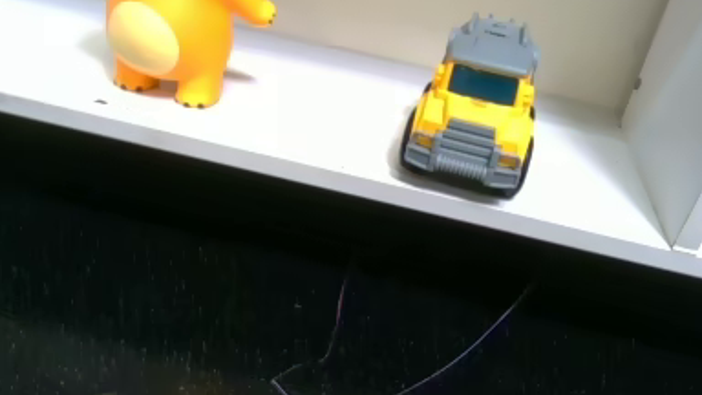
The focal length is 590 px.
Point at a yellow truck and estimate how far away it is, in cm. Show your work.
Position in the image: (465, 145)
Edges: (428, 86), (534, 116)
Size in pixels = sqrt((534 - 428)^2 + (116 - 86)^2) = 110 px
Actual size ≈ 5.2 cm
Depth = focal length * actual size / size in pixels = 590 * 5.2 / 110 = 27.9 cm
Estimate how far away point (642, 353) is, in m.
0.368
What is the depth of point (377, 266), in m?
0.398
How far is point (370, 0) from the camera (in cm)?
43.5
